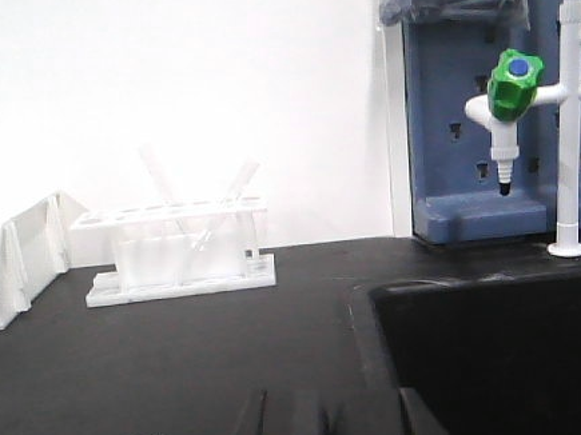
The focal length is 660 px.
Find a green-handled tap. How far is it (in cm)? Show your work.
Pixel: (514, 79)
Edges: (491, 79), (534, 93)
Apparent size = sqrt((534 - 491)^2 + (93 - 79)^2) = 45 px
Actual size ≈ 3.7 cm
Distance = focal length * actual size / apparent size = 660 * 3.7 / 45 = 54.3 cm
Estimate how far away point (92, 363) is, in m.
0.621
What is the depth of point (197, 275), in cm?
78.9
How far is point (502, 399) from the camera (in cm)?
77.3
